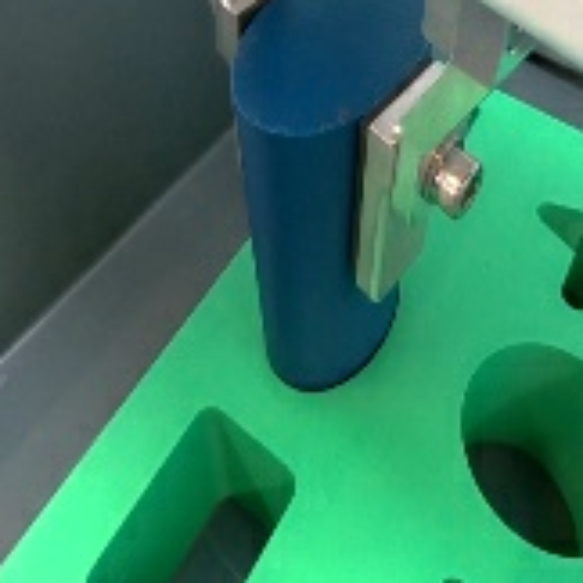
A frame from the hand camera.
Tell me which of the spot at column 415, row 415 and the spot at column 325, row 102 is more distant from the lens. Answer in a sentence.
In terms of distance to the camera, between the spot at column 415, row 415 and the spot at column 325, row 102 the larger belongs to the spot at column 415, row 415.
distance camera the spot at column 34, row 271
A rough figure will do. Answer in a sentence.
The camera sees the spot at column 34, row 271 at a depth of 24cm.
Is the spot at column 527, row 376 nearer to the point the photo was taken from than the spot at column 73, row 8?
yep
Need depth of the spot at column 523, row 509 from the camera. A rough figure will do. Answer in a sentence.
Looking through the camera, the spot at column 523, row 509 is about 20cm away.
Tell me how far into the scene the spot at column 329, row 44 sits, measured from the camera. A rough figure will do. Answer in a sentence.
From the lens, the spot at column 329, row 44 is about 12cm away.
